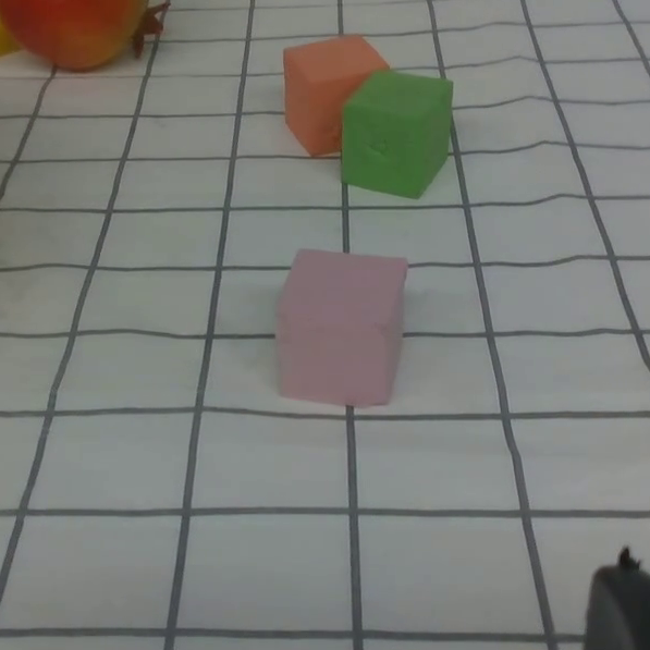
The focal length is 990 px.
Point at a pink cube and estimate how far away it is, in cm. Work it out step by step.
Location: (343, 289)
Edges: (332, 403), (346, 253)
Apparent size = √((346 - 332)² + (403 - 253)²) = 151 px
Physical size ≈ 5.0 cm
Distance from the camera = focal length × physical size / apparent size = 990 × 5.0 / 151 = 32.8 cm
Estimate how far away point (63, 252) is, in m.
0.41
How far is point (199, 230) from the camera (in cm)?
41.0
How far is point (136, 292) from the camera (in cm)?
38.3
